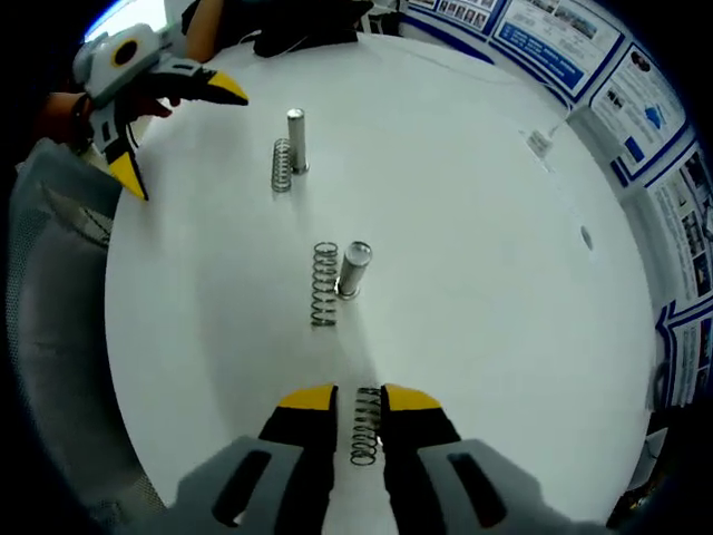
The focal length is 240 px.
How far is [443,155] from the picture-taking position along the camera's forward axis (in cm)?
21.3

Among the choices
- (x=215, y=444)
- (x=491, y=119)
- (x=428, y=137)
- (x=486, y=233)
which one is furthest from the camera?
(x=491, y=119)

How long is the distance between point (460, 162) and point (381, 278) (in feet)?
0.536

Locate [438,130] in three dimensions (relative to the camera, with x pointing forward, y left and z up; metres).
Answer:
(0.228, -0.091, 0.169)

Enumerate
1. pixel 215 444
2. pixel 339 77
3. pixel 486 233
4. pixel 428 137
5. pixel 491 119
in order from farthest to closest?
pixel 491 119 > pixel 339 77 > pixel 428 137 > pixel 486 233 > pixel 215 444

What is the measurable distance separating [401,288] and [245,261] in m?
0.109

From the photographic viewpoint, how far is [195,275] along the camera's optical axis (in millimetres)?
137

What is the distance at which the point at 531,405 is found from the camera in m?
0.143

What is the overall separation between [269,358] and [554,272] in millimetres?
280

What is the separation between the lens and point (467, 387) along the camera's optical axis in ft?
0.467

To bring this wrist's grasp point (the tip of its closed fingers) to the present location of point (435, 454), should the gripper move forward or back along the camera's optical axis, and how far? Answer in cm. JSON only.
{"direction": "back", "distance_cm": 7.5}

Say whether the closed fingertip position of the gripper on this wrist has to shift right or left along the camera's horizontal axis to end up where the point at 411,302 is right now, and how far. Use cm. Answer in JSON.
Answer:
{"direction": "right", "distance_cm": 3.0}

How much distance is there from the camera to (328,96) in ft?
0.732

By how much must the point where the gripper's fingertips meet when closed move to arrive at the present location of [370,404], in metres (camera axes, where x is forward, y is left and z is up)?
(0.005, -0.002, -0.019)

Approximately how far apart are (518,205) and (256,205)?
0.262 m

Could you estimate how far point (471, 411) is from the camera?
0.137m

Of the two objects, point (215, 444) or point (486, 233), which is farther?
point (486, 233)

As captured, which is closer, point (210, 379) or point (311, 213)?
point (210, 379)

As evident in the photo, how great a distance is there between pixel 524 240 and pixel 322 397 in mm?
229

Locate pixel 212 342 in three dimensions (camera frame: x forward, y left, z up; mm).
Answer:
(126, 97, -44)

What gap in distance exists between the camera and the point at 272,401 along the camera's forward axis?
4.80 inches

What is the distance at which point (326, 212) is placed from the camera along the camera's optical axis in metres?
0.168

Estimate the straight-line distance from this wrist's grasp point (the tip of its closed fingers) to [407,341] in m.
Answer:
0.038

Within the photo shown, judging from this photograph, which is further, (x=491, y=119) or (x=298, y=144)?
(x=491, y=119)

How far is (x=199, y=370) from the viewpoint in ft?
0.389

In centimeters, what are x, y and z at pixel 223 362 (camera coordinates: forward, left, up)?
(12.4, 8.8, -5.6)

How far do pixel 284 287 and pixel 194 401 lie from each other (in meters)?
0.105
